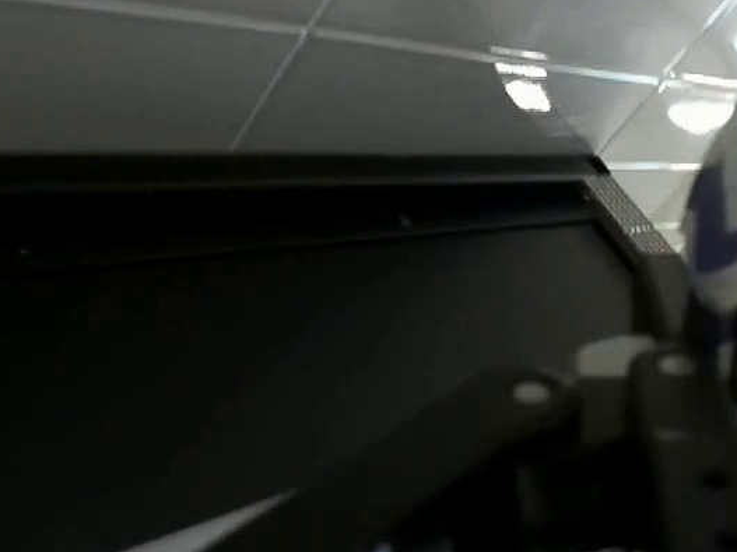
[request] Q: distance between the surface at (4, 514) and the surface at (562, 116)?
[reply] About 52.6 cm.
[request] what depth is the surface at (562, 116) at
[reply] About 78.6 cm.
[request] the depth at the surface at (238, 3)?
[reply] About 49.8 cm.
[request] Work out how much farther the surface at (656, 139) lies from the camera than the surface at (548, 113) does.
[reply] About 15.9 cm.
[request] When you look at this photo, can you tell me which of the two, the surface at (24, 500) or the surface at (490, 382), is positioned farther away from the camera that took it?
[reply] The surface at (24, 500).
